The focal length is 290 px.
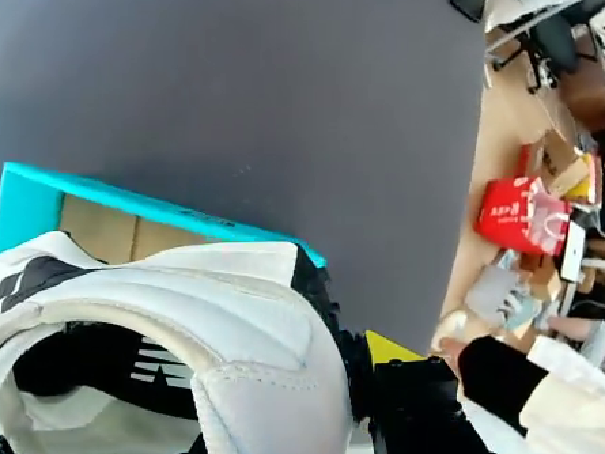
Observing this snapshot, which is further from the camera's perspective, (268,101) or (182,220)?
(268,101)

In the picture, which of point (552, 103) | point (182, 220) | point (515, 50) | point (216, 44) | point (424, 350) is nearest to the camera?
point (182, 220)

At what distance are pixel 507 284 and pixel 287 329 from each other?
1375mm

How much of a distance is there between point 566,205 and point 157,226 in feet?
5.182

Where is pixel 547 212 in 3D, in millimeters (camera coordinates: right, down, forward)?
(1125, -63, 977)

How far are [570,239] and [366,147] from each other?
144.4 centimetres

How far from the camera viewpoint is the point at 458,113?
15.21 inches

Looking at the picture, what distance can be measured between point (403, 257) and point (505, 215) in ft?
3.200

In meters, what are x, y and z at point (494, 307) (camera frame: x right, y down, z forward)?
(0.860, 0.379, 1.062)

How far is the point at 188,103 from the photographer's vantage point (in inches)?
13.30

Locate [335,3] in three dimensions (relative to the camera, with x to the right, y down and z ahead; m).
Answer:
(0.039, -0.355, 0.354)

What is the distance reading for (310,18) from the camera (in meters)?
0.351

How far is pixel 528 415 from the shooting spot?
536 mm

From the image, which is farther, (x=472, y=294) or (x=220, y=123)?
(x=472, y=294)

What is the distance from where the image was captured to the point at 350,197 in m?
0.369

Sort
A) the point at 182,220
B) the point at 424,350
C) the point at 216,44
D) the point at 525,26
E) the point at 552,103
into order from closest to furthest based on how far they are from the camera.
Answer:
the point at 182,220
the point at 216,44
the point at 424,350
the point at 525,26
the point at 552,103

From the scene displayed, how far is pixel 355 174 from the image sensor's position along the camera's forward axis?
0.369m

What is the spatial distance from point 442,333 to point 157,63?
1463 mm

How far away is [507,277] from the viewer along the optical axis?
3.528 ft

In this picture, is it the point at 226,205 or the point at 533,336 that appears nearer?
the point at 226,205

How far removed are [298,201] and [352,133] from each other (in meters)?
0.117

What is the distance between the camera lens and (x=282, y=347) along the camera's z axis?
6.7cm

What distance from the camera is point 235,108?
1.136ft
